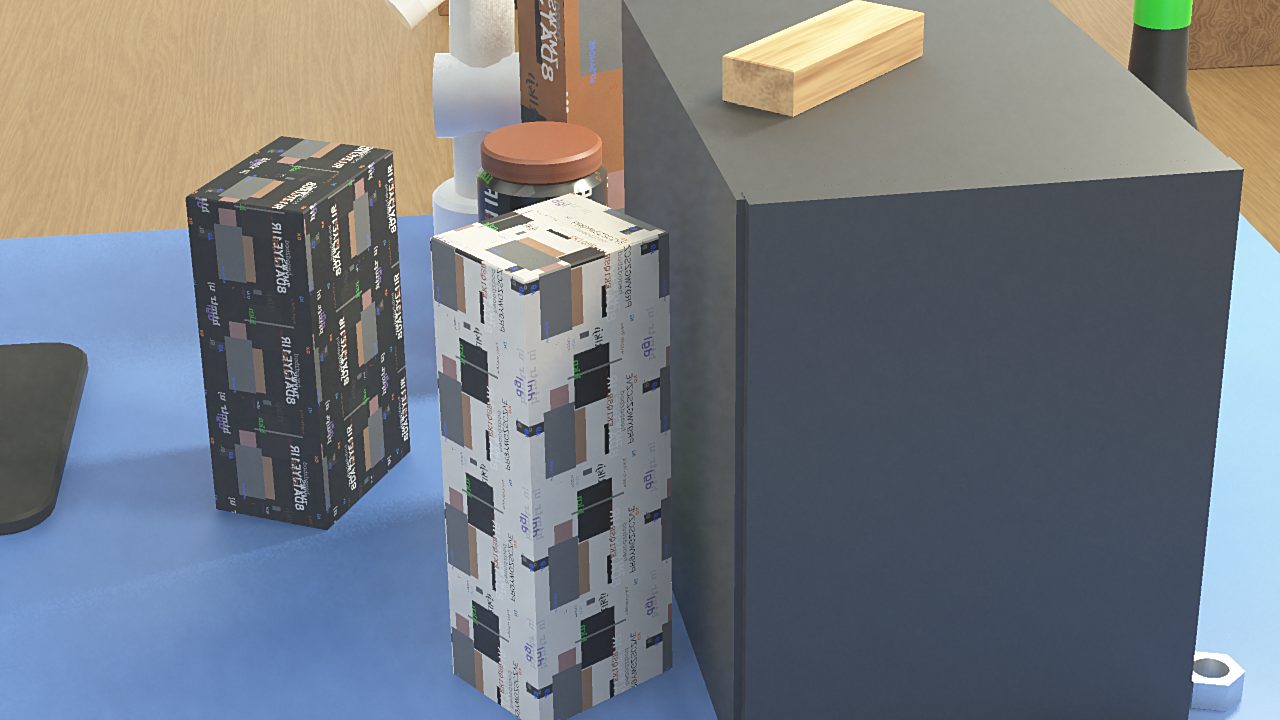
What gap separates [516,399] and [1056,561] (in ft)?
0.77

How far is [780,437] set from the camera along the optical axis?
3.077ft

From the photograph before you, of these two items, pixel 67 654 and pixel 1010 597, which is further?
pixel 67 654

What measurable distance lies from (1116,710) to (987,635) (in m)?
0.07

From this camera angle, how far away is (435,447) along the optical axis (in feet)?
4.20

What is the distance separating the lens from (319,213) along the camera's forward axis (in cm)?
114.0

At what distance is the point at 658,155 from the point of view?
1077 millimetres

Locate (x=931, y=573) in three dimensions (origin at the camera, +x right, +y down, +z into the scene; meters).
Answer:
(0.120, 0.088, 0.976)

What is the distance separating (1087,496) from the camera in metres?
0.97

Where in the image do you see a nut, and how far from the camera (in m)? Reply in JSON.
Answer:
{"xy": [1215, 682], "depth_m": 1.036}

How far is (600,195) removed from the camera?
4.339 ft

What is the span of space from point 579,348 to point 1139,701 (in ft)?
0.94

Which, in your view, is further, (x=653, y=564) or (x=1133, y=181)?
(x=653, y=564)

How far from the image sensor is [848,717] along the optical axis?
39.34 inches

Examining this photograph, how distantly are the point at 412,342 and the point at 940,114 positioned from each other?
50.2cm

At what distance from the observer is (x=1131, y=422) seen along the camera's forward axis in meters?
0.96

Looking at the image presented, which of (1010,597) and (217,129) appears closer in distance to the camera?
(1010,597)

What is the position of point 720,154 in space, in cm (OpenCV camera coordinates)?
(3.2, -8.2, 94.6)
